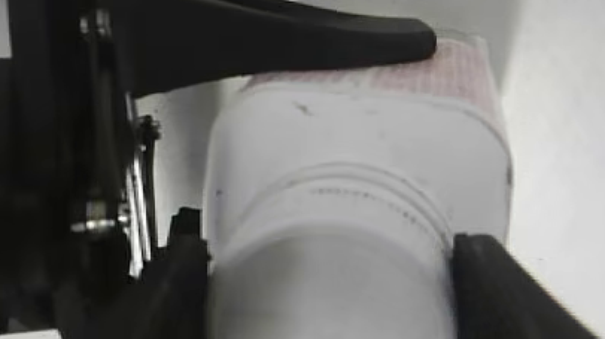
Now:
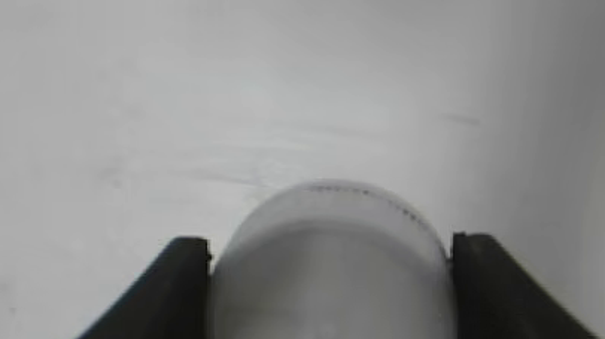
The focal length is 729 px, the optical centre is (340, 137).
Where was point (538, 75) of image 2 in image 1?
out of view
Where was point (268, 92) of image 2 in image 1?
out of view
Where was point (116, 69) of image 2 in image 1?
out of view
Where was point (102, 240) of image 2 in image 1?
out of view
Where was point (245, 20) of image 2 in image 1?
out of view
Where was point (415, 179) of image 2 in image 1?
out of view
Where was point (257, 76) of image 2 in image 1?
out of view
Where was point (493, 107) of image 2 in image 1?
out of view
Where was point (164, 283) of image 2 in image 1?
on the gripper
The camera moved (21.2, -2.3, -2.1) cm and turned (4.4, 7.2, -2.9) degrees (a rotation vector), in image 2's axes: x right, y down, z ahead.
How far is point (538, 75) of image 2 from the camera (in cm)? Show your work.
In image 1: out of view, so can't triangulate
Depth ≈ 21.8 cm
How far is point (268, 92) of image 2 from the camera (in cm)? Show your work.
In image 1: out of view, so can't triangulate
Depth ≈ 22.5 cm
